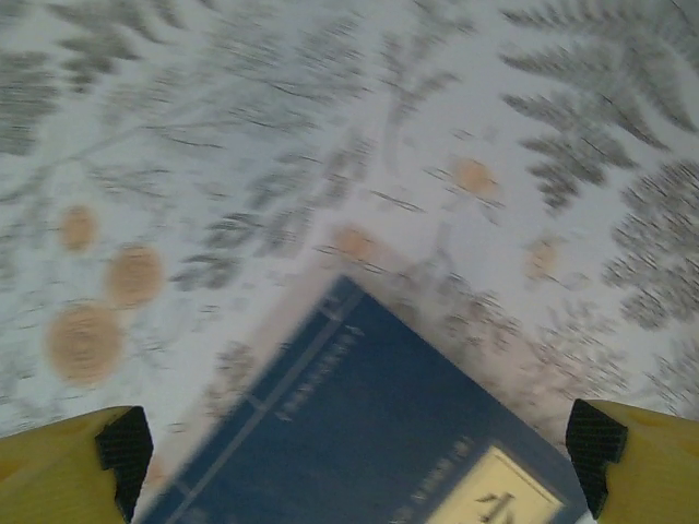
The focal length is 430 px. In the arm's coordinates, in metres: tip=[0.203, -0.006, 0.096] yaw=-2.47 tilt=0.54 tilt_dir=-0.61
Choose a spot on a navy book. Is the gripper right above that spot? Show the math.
Navy book: at (371, 437)
Going straight down, the gripper lands at: (389, 366)
Error right in the image ≈ -0.008 m
Error up in the image ≈ -0.028 m
Image right, in the arm's axes = (cos(yaw), sin(yaw)) = (cos(-2.47), sin(-2.47)) = (-0.783, -0.622)
Image up, in the arm's axes = (-sin(yaw), cos(yaw)) = (0.622, -0.783)
Move = error right × image right + error up × image up = -0.008 × (-0.783, -0.622) + (-0.028) × (0.622, -0.783) = (-0.011, 0.027) m
Goal = tip + move = (0.203, -0.006) + (-0.011, 0.027) = (0.192, 0.021) m
Length of the move = √((-0.011)² + 0.027²) = 0.029 m
Lined up (within 0.02 m)? 0.029 ≥ 0.02, so no
